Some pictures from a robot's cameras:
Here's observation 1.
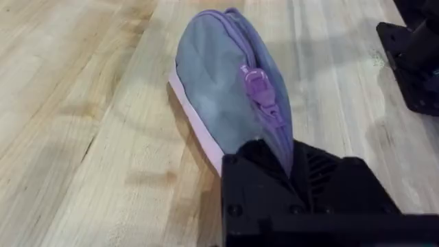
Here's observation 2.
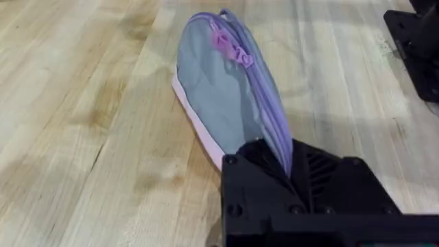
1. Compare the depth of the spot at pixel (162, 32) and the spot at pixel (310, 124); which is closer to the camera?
spot at pixel (310, 124)
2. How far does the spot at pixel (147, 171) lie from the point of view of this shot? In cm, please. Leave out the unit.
24.7
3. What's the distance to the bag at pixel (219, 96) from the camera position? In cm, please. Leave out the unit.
20.8
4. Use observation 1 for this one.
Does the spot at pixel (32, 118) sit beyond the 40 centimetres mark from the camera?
no
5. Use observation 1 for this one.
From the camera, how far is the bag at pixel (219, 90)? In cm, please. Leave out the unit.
22.7
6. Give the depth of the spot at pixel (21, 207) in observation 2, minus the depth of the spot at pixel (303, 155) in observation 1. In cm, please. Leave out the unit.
5.0
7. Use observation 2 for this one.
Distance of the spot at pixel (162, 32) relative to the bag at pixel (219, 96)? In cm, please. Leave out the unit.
21.2
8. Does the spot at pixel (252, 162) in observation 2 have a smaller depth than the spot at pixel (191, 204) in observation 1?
yes
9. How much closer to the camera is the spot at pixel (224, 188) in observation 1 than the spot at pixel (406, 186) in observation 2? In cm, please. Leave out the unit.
12.2
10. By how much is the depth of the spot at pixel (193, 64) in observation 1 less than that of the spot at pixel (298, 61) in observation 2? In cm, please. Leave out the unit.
10.4
